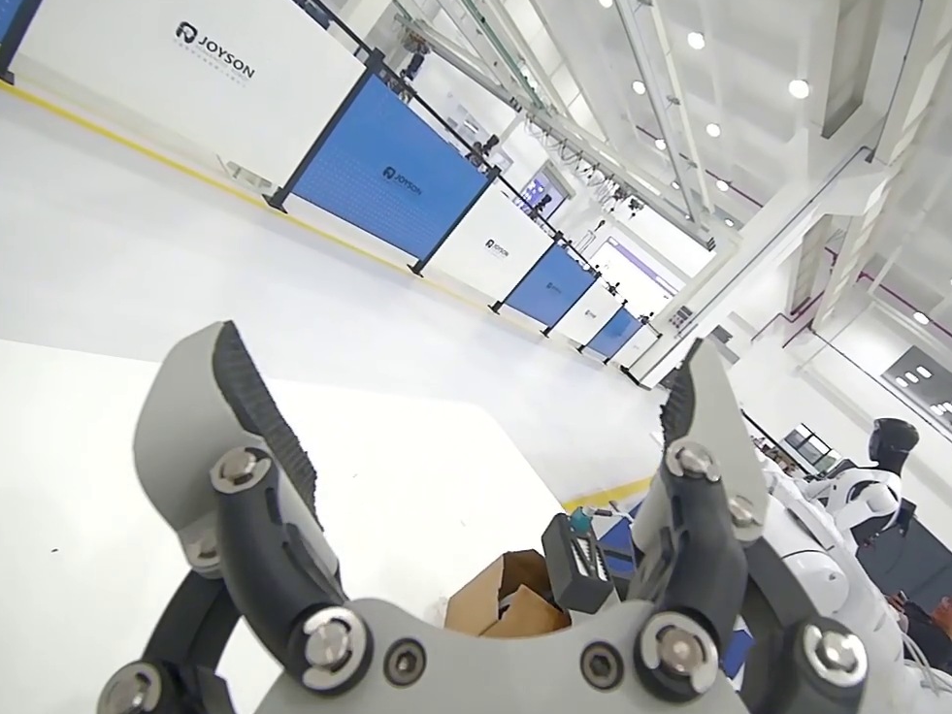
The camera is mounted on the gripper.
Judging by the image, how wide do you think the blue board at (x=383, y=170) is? Looks like 89.9 centimetres.
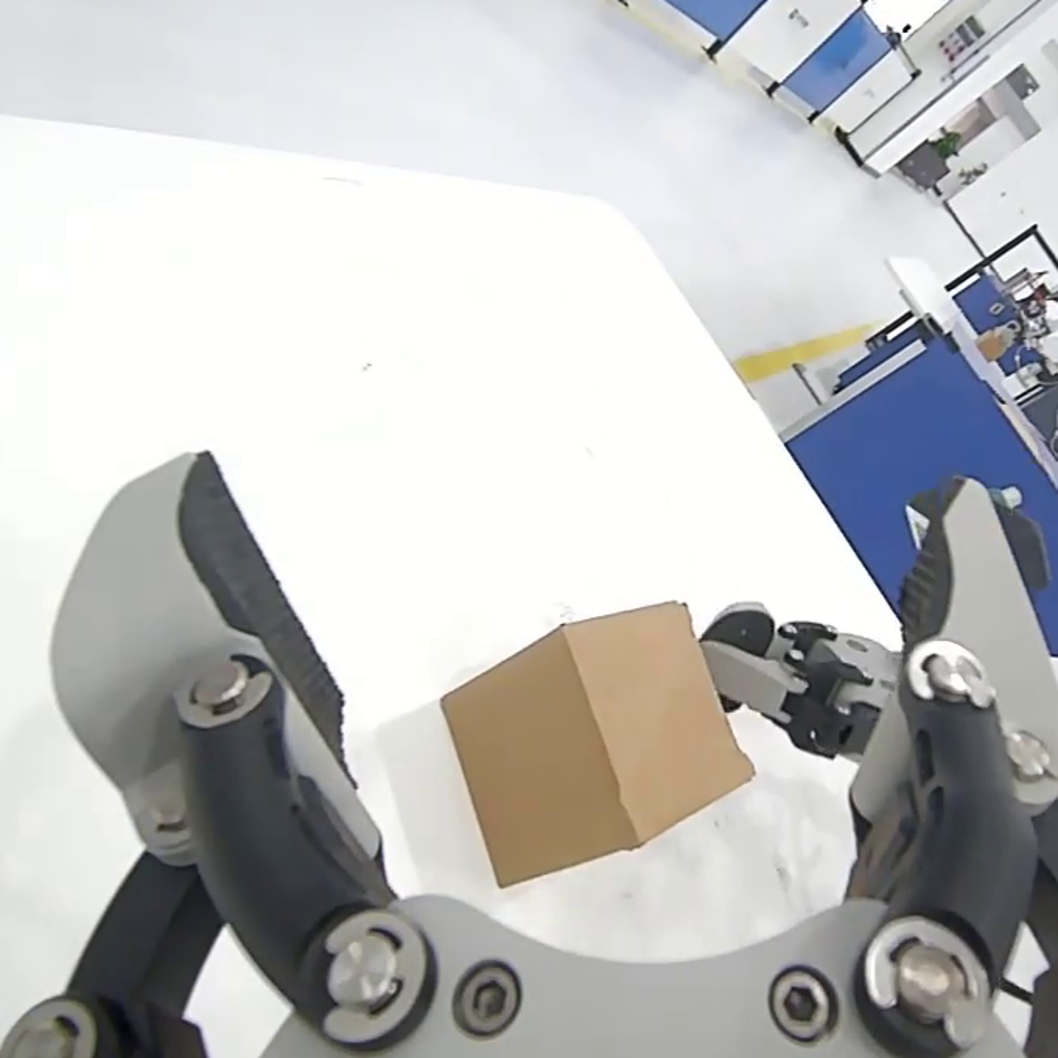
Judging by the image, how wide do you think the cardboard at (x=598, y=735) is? Looks like 10.8 centimetres.
